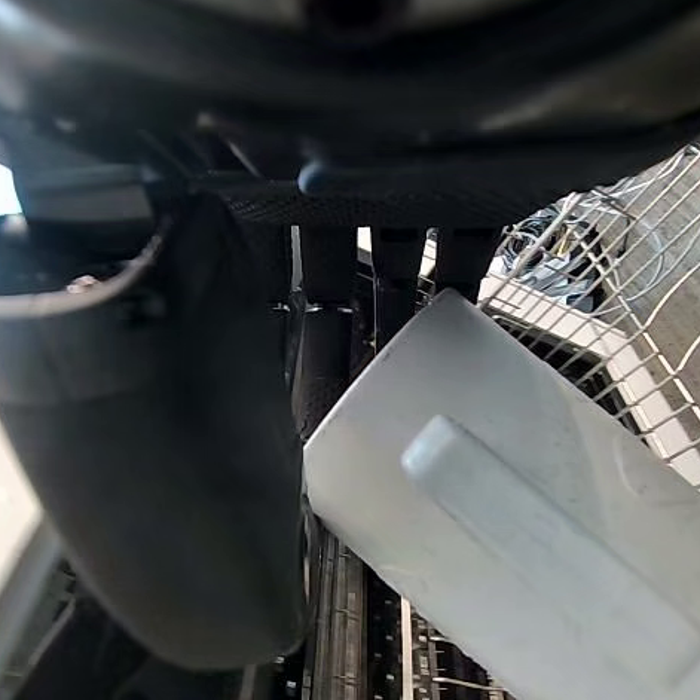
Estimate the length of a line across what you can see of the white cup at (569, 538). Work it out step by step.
True size ≈ 6.0 cm
Edges: (472, 656), (646, 447)
Size in pixels = √((646 − 472)² + (656 − 447)²) = 272 px
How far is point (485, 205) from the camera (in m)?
0.07
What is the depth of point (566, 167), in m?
0.06
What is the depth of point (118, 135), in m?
0.05
